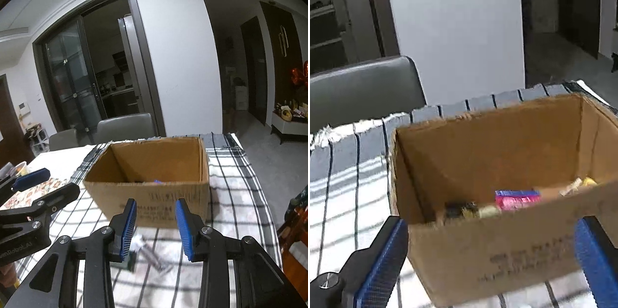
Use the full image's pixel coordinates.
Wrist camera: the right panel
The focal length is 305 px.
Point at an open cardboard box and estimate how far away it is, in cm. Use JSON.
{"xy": [525, 252], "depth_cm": 25.8}
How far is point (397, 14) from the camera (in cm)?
122.1
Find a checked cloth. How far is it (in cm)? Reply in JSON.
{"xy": [322, 203], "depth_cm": 44.8}
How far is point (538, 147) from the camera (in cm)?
38.3
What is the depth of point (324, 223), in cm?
41.0
